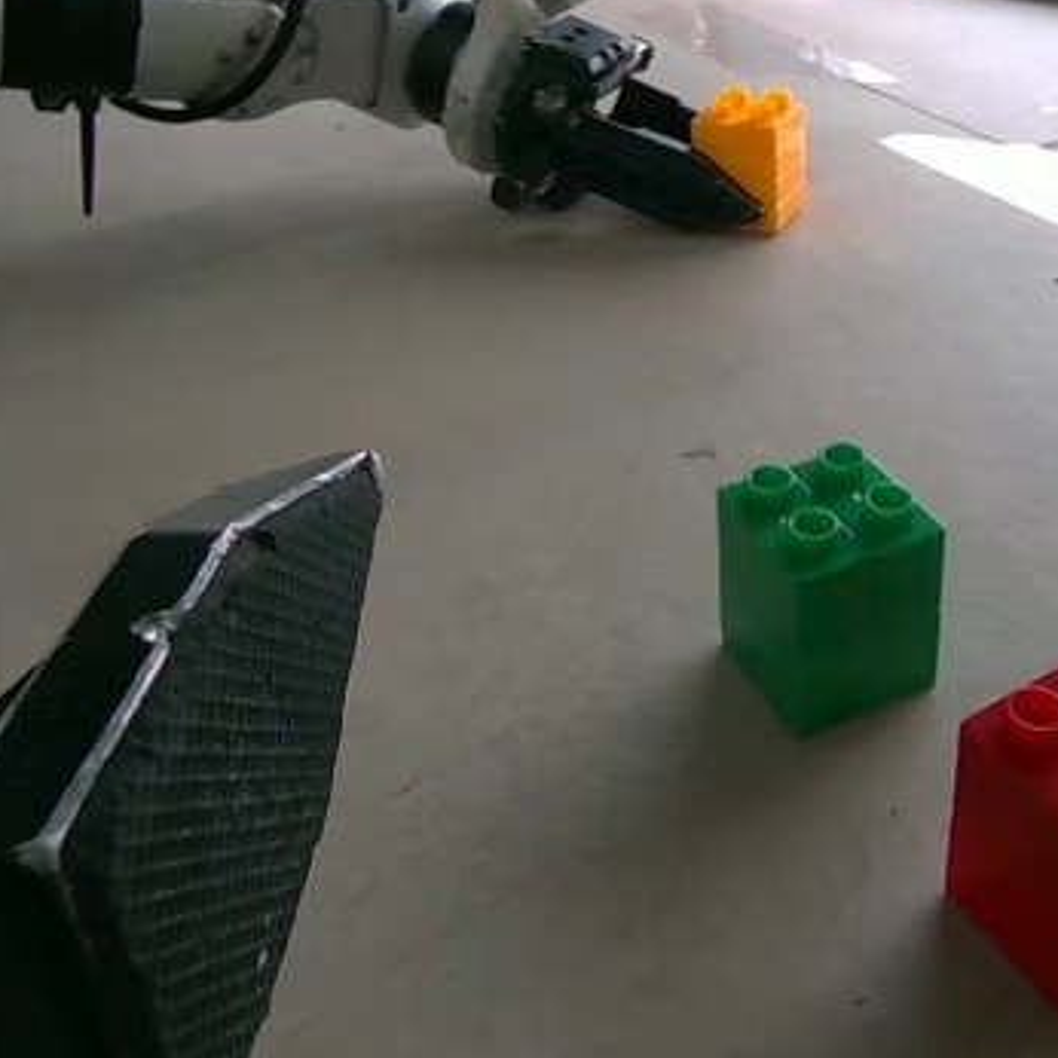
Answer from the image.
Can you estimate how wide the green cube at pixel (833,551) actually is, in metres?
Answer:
I'd put it at 0.041 m.
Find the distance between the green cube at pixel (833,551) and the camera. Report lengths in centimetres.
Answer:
Approximately 20.8 cm.
